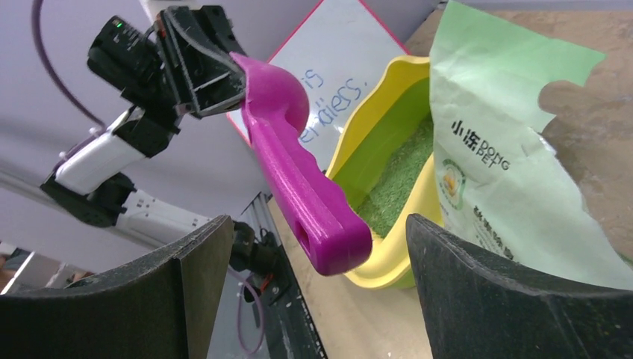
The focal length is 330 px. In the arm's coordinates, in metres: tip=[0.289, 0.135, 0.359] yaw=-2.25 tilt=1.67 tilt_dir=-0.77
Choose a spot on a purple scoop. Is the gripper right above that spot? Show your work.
Purple scoop: pixel (333, 233)
Spot straight below the gripper: (319, 217)
Offset right in the picture ≈ 0.020 m
Offset up in the picture ≈ -0.028 m
Picture right, in the arm's axes = (cos(yaw), sin(yaw)) = (cos(-2.25), sin(-2.25)) = (-0.628, -0.778)
Picture up, in the arm's axes = (-sin(yaw), cos(yaw)) = (0.778, -0.628)
Move = offset right × picture right + offset up × picture up = 0.020 × (-0.628, -0.778) + (-0.028) × (0.778, -0.628) = (-0.034, 0.002) m
Target = tip + move = (0.289, 0.135) + (-0.034, 0.002) = (0.255, 0.137) m
Distance to move = √((-0.034)² + 0.002²) = 0.034 m
Lined up (within 0.02 m)? 0.034 ≥ 0.02, so no
